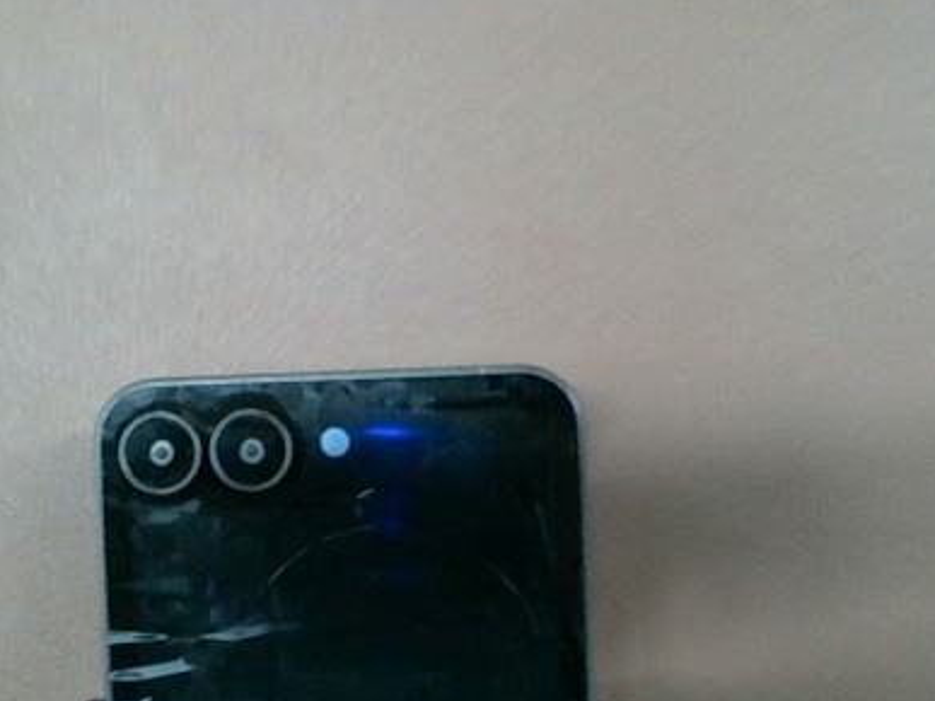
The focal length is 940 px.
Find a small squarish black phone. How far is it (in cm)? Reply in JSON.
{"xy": [351, 649], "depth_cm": 13.9}
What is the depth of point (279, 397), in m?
0.140
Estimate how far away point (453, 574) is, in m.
0.140
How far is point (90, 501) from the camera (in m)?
0.179
